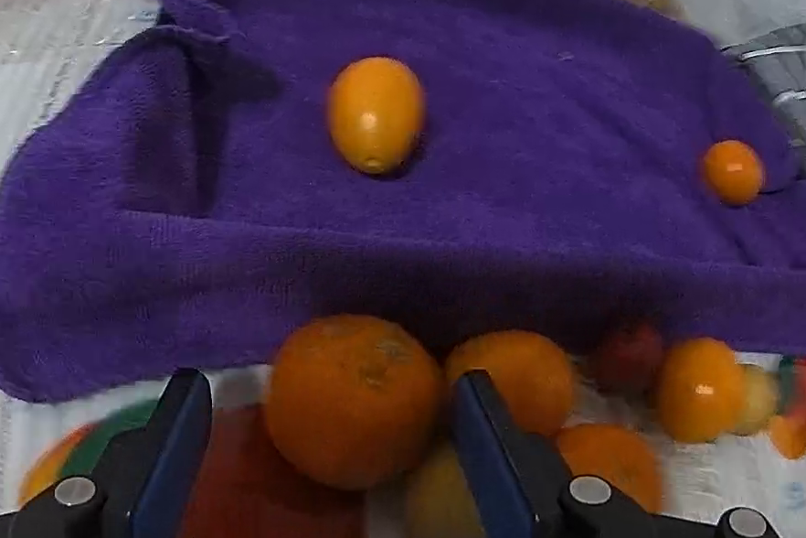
### Give me the range from the camera to the large orange near column 352, row 406. In centimeters, please. Leave out the unit.
11.1

### How far would I have to move to get from the purple cloth near column 546, row 122 to the large orange near column 352, row 406 in a straight line (centimeters)? Leave out the unit.
17.4

### Is the breadth of the large orange near column 352, row 406 smaller than 2 cm?
no

### Give me the range from the camera to the purple cloth. In centimeters, please. Leave out the unit.
23.2

